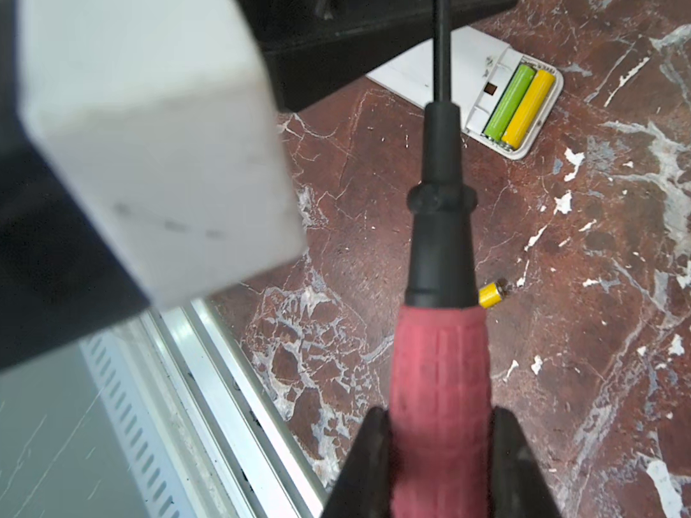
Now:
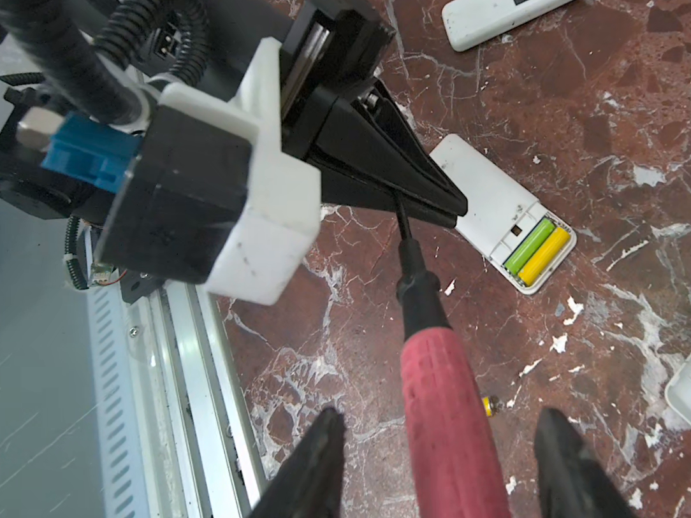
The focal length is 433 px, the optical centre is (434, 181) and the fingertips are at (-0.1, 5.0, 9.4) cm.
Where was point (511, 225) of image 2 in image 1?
[483, 83]
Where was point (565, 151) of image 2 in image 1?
out of view
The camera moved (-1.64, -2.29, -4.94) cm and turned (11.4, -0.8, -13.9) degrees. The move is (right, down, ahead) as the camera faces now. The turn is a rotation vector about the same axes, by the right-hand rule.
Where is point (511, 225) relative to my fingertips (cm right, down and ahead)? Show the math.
Same point in image 1: (483, 83)
Lens distortion: small, but non-square pixels can throw off triangulation
Depth ~ 30.3 cm
Right of the camera ~ 5.4 cm
Down from the camera ~ 2.9 cm
Offset = (right, down, depth) - fingertips = (5.4, 2.9, 30.3) - (-0.1, 5.0, 9.4) = (5.5, -2.1, 20.9) cm
Between the fingers? no
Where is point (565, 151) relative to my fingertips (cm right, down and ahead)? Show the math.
Same point in image 1: out of view, so can't triangulate
Depth ~ 33.0 cm
Right of the camera ~ 10.0 cm
Down from the camera ~ -2.1 cm
Offset = (right, down, depth) - fingertips = (10.0, -2.1, 33.0) - (-0.1, 5.0, 9.4) = (10.1, -7.1, 23.6) cm
Between the fingers? no
